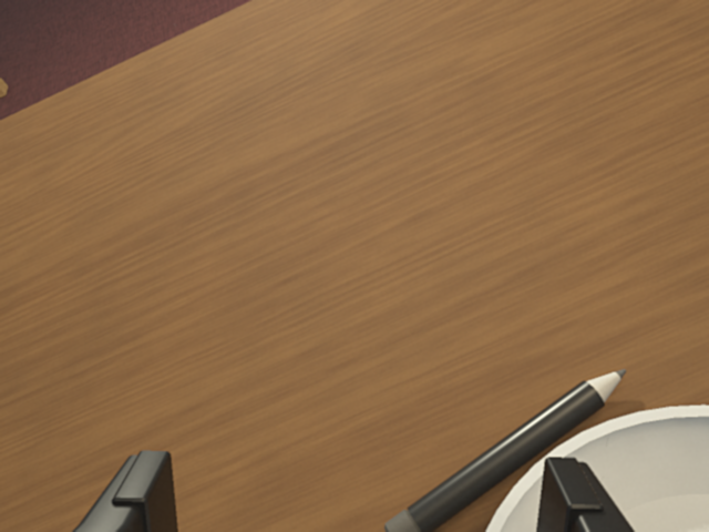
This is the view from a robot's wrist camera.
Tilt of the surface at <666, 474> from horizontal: 28 degrees
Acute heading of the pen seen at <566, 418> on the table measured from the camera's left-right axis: 29 degrees
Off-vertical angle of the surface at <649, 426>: 27 degrees
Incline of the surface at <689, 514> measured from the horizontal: 0 degrees
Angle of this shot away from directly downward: 44 degrees
